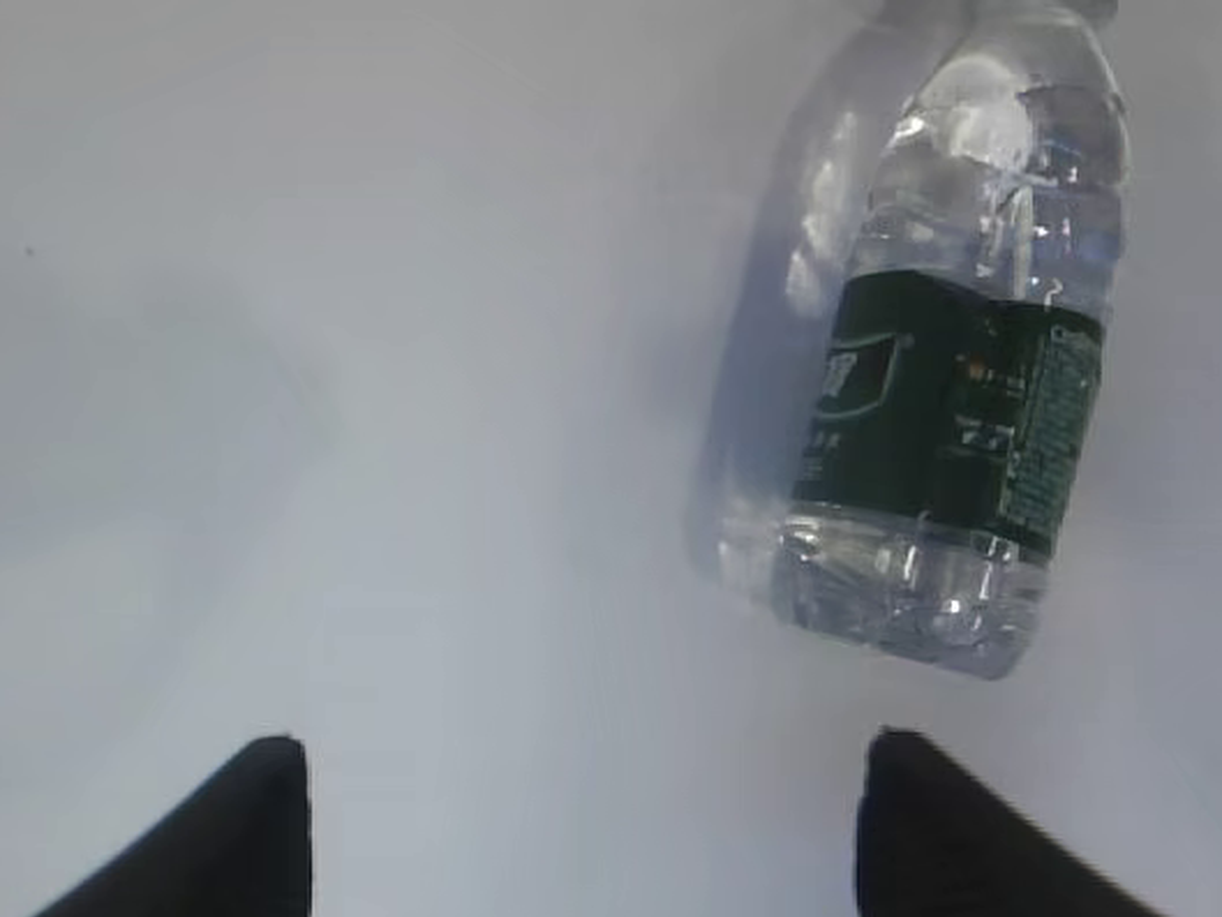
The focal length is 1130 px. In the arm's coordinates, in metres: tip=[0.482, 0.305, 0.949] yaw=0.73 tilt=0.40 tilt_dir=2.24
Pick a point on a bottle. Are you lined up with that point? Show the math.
Bottle: at (971, 322)
Where the gripper would land: (557, 659)
Error right in the picture ≈ 0.086 m
Error up in the picture ≈ 0.078 m
Picture right, in the arm's axes = (cos(yaw), sin(yaw)) = (cos(0.73), sin(0.73)) = (0.745, 0.667)
Picture up, in the arm's axes = (-sin(yaw), cos(yaw)) = (-0.667, 0.745)
Move = error right * picture right + error up * picture up = 0.086 * (0.745, 0.667) + 0.078 * (-0.667, 0.745) = (0.012, 0.115) m
Goal = tip + move = (0.482, 0.305) + (0.012, 0.115) = (0.494, 0.420) m
Length of the move = sqrt(0.012^2 + 0.115^2) = 0.116 m
Lined up (within 0.02 m)? 0.116 >= 0.02, so no
